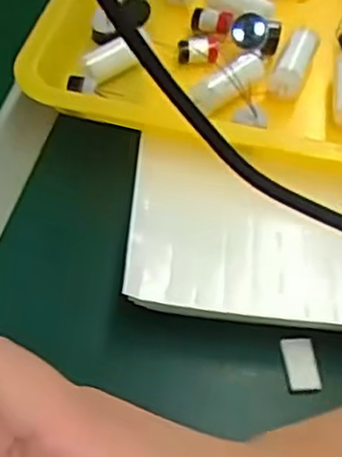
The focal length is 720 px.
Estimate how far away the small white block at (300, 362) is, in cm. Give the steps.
Edge pixels: (294, 338), (306, 393)
True size ≈ 3.0 cm
Apparent size = √((306 − 294)² + (393 − 338)²) = 56 px
Depth = focal length × true size / apparent size = 720 × 3.0 / 56 = 38.6 cm
